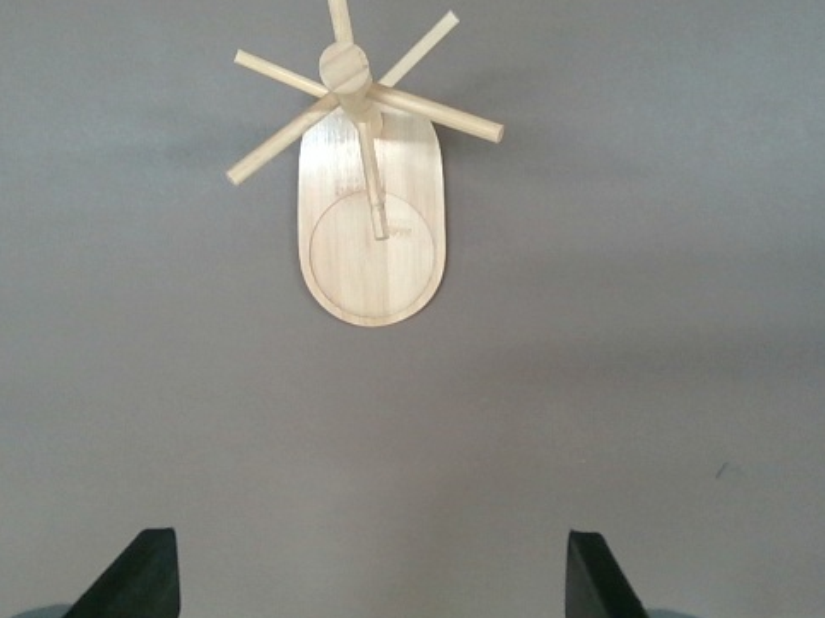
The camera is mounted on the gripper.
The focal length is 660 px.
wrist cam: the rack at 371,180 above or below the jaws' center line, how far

The rack at 371,180 is 13.8 cm up.

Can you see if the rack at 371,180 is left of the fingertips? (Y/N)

Y

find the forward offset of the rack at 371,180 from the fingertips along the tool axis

Approximately 34.0 cm.

